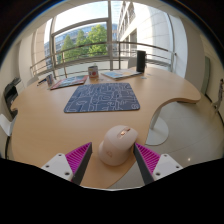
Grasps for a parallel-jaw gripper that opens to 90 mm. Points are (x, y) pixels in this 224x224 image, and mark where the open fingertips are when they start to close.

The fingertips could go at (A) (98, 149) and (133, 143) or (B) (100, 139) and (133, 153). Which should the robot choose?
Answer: B

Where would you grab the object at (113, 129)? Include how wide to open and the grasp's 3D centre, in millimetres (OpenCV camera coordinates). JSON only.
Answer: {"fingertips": [[102, 138], [134, 152]], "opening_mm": 83, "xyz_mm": [14, 78, 190]}

